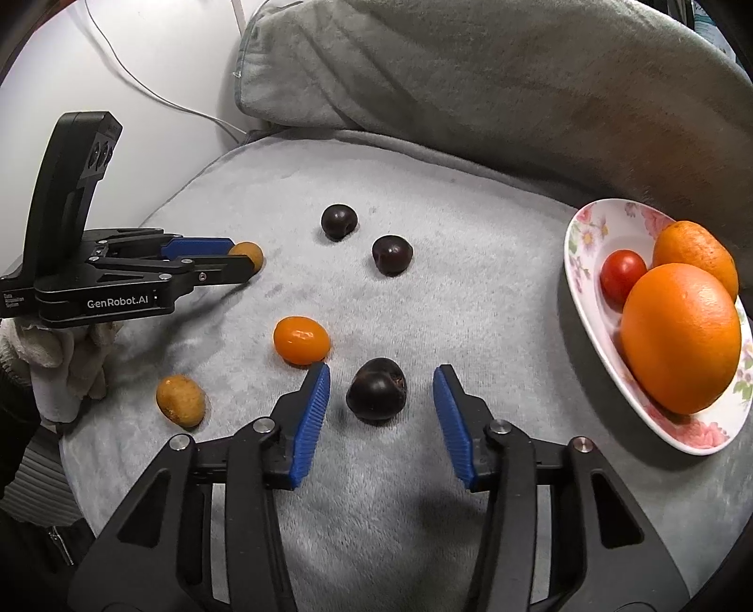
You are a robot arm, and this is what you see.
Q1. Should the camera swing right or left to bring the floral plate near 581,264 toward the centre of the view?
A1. right

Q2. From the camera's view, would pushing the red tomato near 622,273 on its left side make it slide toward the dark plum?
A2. no

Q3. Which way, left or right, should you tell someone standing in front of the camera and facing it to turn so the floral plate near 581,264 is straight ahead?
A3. left

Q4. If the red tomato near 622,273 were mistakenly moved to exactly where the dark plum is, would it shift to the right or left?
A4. left

